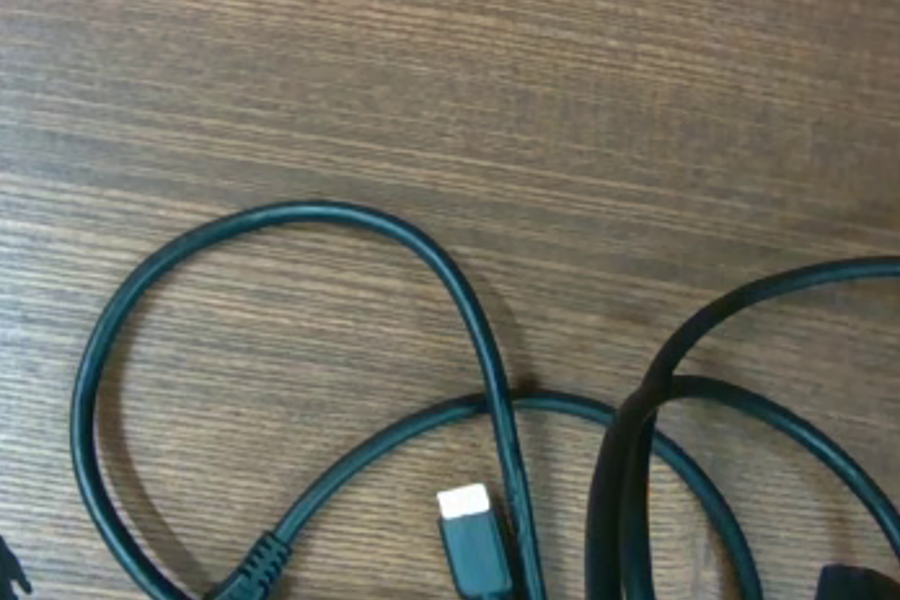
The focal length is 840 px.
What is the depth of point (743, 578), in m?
0.21
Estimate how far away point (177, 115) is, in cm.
23.0
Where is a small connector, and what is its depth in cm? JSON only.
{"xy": [471, 534], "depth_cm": 20.5}
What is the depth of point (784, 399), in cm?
22.8
